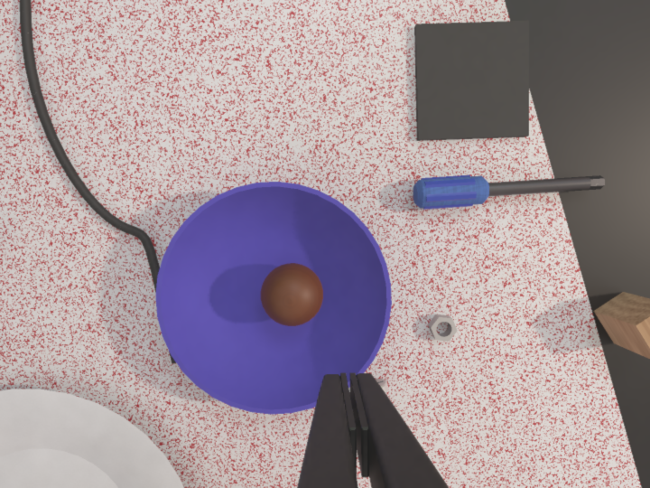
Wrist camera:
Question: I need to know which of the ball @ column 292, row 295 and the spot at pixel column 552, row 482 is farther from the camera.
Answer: the spot at pixel column 552, row 482

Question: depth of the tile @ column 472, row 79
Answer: 27.4cm

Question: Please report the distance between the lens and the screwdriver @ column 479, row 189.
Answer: 26.5cm

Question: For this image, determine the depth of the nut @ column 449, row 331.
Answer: 28.6cm

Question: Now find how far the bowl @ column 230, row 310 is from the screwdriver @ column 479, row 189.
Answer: 18.4cm

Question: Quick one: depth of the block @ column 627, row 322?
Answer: 26.2cm

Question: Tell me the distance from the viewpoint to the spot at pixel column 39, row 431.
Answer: 28.0cm

